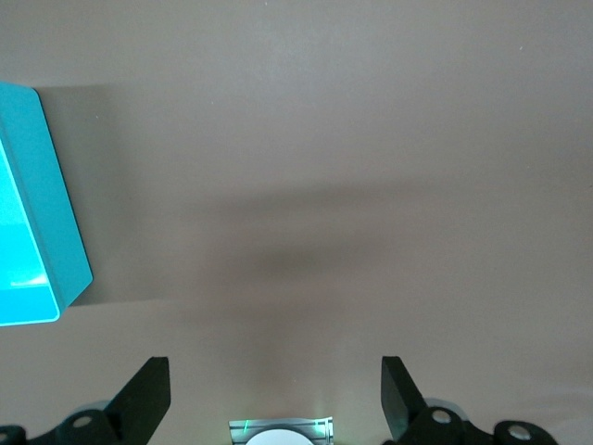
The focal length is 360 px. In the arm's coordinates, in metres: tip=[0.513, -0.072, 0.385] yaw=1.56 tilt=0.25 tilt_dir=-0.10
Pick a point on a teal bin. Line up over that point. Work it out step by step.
Teal bin: at (44, 263)
Where the gripper would land: (297, 182)
Error right in the image ≈ -0.330 m
Error up in the image ≈ -0.078 m
Image right, in the arm's axes = (cos(yaw), sin(yaw)) = (cos(1.56), sin(1.56)) = (0.011, 1.000)
Image up, in the arm's axes = (-sin(yaw), cos(yaw)) = (-1.000, 0.011)
Move = error right × image right + error up × image up = -0.330 × (0.011, 1.000) + (-0.078) × (-1.000, 0.011) = (0.074, -0.331) m
New position = tip + move = (0.513, -0.072) + (0.074, -0.331) = (0.587, -0.403) m
Length of the move = √(0.074² + (-0.331)²) = 0.339 m
Lined up before the move (within 0.02 m)? 0.339 ≥ 0.02, so no
